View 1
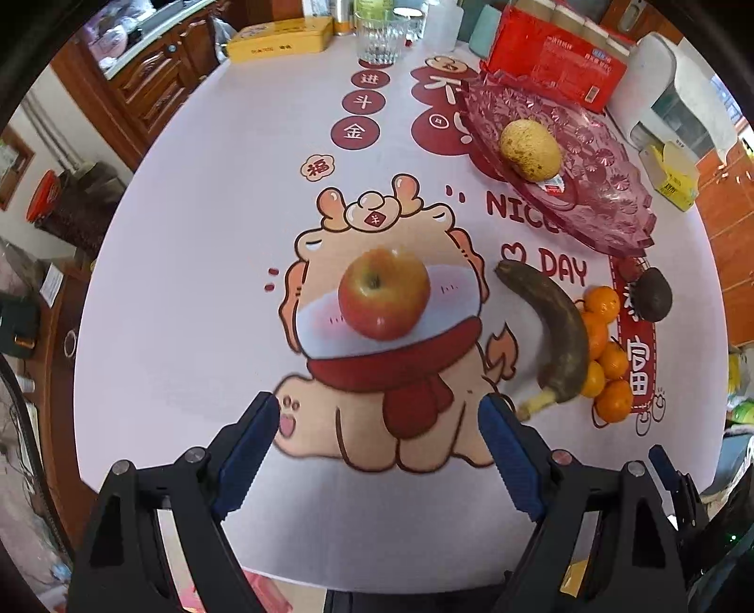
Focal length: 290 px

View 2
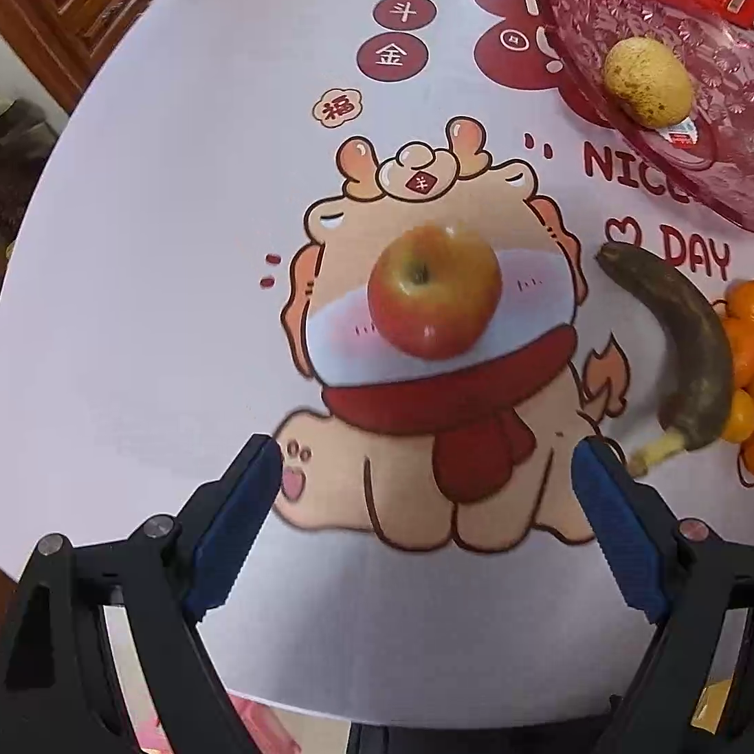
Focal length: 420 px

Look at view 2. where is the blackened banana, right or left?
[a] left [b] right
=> [b]
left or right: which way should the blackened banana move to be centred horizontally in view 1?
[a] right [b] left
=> [b]
